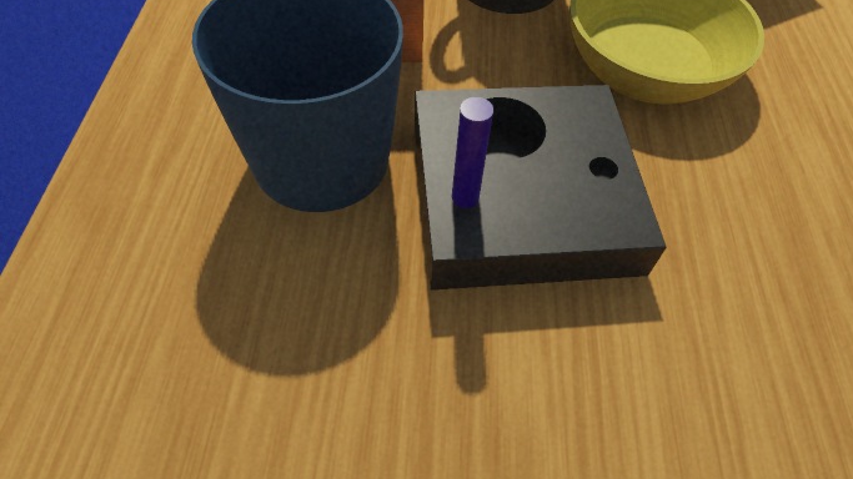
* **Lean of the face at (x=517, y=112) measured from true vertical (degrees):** 0 degrees
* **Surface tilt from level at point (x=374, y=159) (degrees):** 83 degrees
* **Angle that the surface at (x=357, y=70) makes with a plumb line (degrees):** 6 degrees
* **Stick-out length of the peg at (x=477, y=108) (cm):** 6 centimetres
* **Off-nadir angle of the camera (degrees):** 33 degrees
